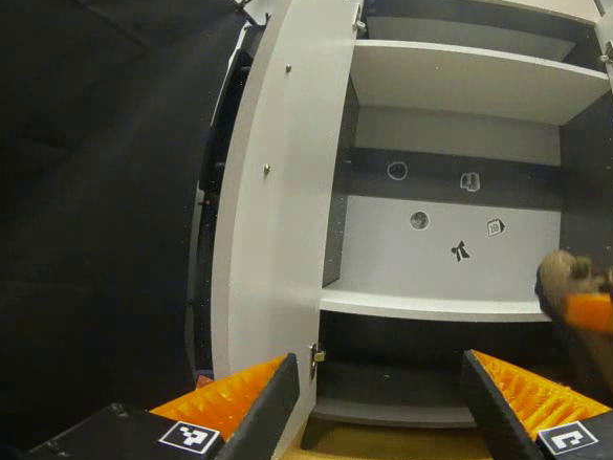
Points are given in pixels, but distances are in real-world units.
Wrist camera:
Tell me how far it is between the point at (165, 258) and the point at (451, 256).
Approximately 34.4 inches.
Tell me how far it is between the point at (252, 154) and the point at (581, 34).
Approximately 29.1 inches.
Tell me how far it is between the point at (253, 37) and the point at (315, 196).
Approximately 51.8 inches.
Please report the distance between the lens and the point at (316, 25).
Approximately 12.1 inches.
